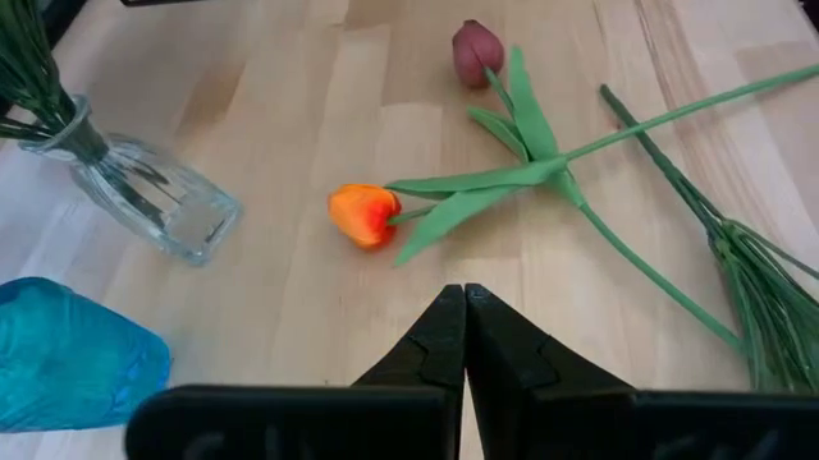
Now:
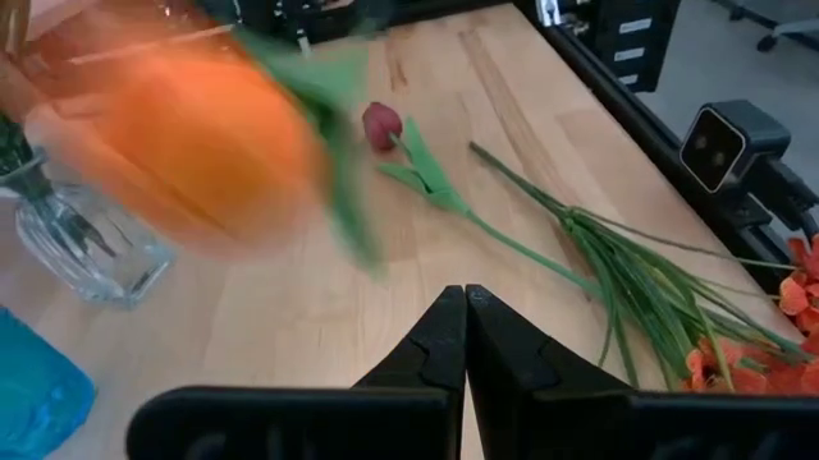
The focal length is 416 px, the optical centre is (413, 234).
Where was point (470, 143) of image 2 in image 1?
[602, 89]
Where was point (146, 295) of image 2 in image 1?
[215, 252]
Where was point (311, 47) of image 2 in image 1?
out of view
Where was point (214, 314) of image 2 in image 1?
[283, 290]
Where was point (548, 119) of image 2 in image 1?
[726, 60]
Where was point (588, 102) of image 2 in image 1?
[798, 33]
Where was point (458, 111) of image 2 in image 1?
[593, 35]
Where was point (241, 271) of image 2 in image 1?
[312, 239]
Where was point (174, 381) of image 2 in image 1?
[244, 363]
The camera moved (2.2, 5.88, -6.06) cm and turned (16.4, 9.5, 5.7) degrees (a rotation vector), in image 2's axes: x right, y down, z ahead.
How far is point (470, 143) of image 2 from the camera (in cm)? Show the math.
In image 1: (602, 89)
Lens distortion: small
Without the rotation = (602, 89) rotated by (-16.4, -9.5, -5.7) degrees = (508, 205)
Disparity in y = 205 - 143 = 62 px
Pixels from centre = 205 - 234 = -29 px
Depth = (focal length * move down - pixels from centre * move ahead) / disparity = (416 * 5.88 - (-29) * (-6.06)) / 62 = (2446.08 - 175.74) / 62 = 2270.34 / 62 = 36.6 cm
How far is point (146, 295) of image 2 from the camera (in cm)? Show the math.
In image 1: (215, 252)
Lens distortion: small
Without the rotation = (215, 252) rotated by (-16.4, -9.5, -5.7) degrees = (114, 413)
Disparity in y = 413 - 295 = 118 px
Pixels from centre = 413 - 234 = 179 px
Depth = (focal length * move down - pixels from centre * move ahead) / disparity = (416 * 5.88 - 179 * (-6.06)) / 118 = (2446.08 - (-1084.74)) / 118 = 3530.82 / 118 = 29.9 cm
